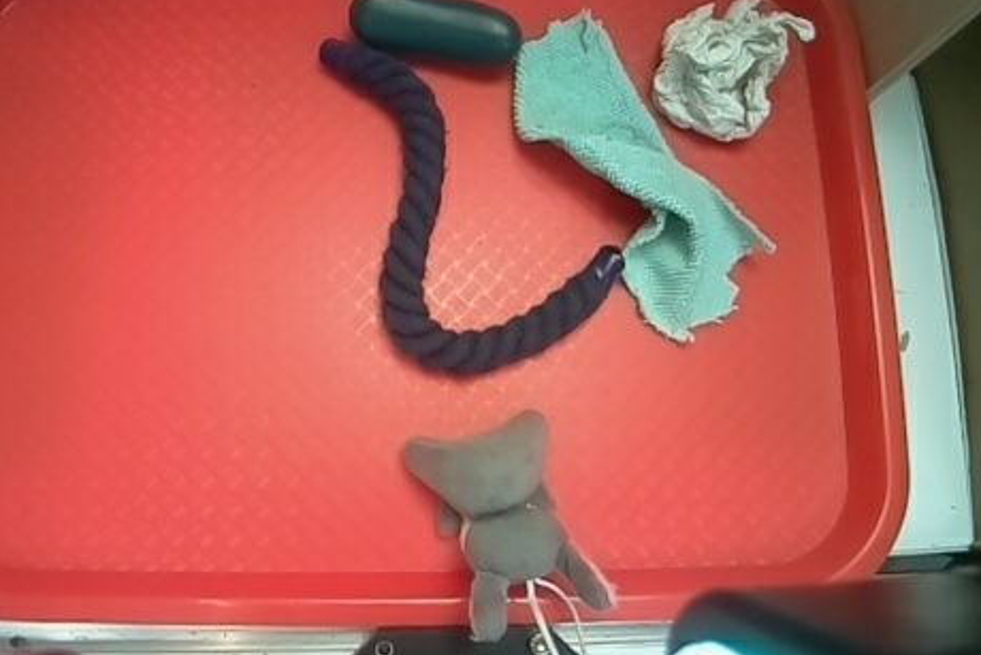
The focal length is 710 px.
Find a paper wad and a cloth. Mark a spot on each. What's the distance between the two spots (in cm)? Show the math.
Paper wad: pixel (730, 67), depth: about 28.5 cm
Cloth: pixel (638, 167), depth: about 26.4 cm
Offset across the image: about 7.0 cm
Depth offset = 28.5 - 26.4 = 2.1 cm
Straight-line distance = sqrt(offset across the image^2 + depth offset^2) = sqrt(7.0^2 + 2.1^2) = 7.3 cm
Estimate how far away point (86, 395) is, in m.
0.275
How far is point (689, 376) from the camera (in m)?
0.283
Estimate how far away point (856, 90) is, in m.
0.291
